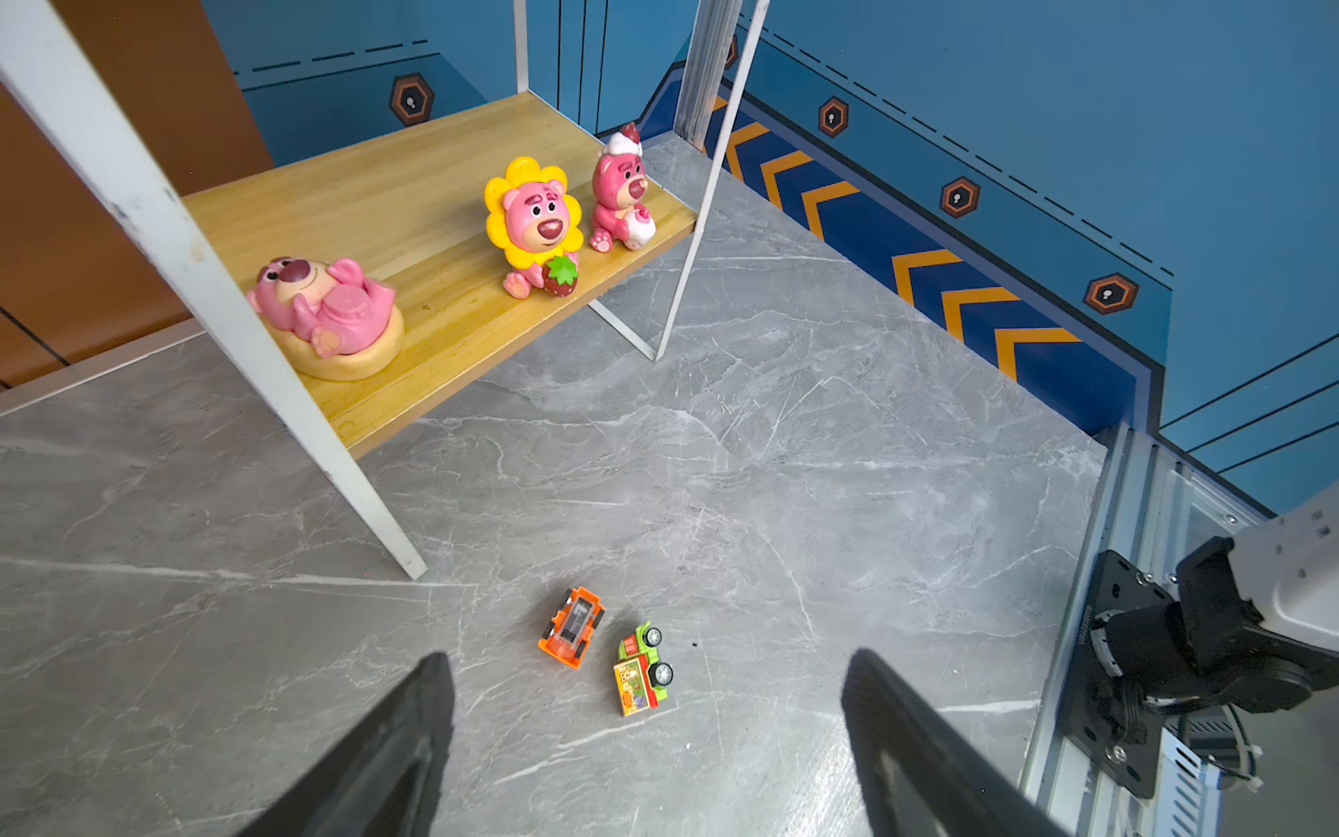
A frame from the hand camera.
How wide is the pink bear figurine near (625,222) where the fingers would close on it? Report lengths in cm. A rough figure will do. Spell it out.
Three centimetres.
